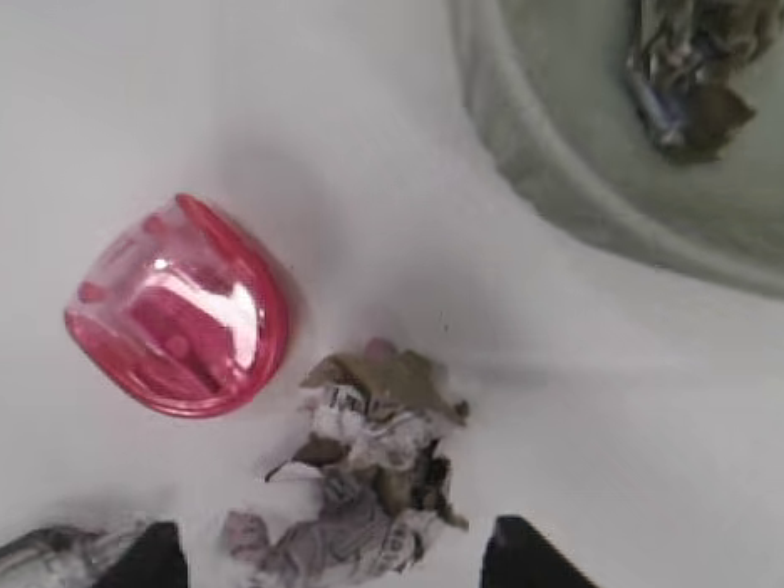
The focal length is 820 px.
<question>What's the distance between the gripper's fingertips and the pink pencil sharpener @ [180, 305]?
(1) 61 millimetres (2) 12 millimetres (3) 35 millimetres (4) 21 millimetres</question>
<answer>1</answer>
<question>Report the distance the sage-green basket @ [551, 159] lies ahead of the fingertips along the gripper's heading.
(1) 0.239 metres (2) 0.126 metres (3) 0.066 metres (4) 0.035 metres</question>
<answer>3</answer>
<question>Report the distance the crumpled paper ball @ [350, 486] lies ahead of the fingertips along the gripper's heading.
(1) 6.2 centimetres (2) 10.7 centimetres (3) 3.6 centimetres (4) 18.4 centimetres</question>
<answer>3</answer>
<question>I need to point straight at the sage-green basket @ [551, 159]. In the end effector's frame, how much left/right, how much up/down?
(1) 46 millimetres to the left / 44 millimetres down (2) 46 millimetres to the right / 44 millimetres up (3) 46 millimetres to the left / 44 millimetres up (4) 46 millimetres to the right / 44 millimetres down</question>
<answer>2</answer>
